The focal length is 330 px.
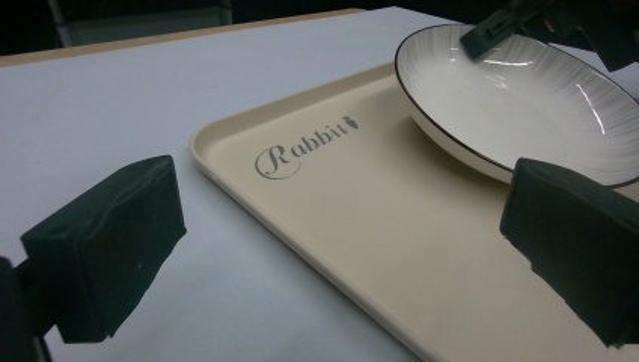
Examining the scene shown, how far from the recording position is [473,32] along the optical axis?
0.933 feet

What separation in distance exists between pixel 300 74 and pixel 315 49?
93mm

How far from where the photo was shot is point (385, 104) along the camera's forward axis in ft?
0.964

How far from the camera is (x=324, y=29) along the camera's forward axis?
19.49 inches

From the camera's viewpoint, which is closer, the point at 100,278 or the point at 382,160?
the point at 100,278

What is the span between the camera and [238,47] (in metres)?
0.396

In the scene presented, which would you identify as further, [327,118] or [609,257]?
[327,118]

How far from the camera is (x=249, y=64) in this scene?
353mm

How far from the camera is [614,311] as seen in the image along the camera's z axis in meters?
0.054

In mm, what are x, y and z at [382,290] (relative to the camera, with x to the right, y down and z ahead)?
(27, 48, 143)

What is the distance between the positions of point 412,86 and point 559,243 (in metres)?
0.213

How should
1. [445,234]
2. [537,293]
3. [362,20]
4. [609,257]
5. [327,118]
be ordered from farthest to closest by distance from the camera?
[362,20] → [327,118] → [445,234] → [537,293] → [609,257]

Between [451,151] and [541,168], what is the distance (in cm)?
14.5

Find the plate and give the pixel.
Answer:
(520, 97)

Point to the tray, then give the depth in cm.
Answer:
[362, 242], 16.5 cm

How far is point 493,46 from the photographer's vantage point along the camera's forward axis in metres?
0.284

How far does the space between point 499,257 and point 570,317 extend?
0.036 meters

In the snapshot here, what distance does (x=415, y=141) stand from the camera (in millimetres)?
249

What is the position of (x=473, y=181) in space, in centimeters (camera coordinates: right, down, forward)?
(10.1, 0.0, 21.4)
